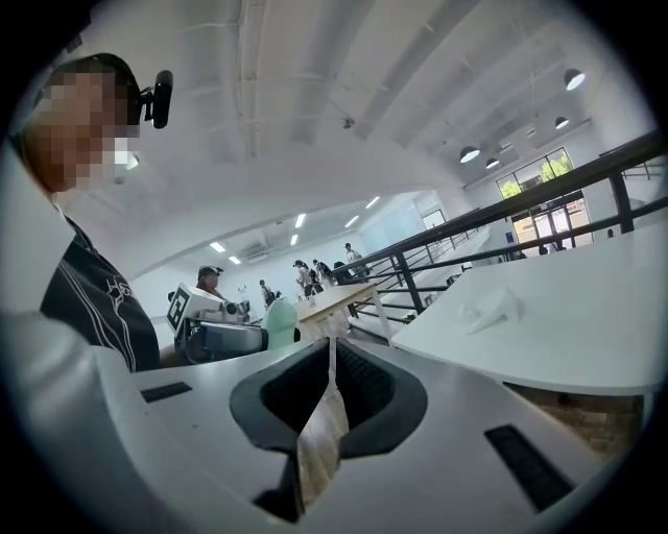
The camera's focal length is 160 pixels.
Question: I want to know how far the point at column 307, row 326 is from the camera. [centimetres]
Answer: 128.5 cm

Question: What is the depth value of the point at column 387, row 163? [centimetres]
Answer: 341.8 cm

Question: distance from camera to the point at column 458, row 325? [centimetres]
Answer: 34.7 cm

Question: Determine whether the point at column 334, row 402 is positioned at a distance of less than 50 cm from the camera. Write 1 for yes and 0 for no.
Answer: 0

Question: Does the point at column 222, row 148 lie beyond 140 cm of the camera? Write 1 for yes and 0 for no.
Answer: 1

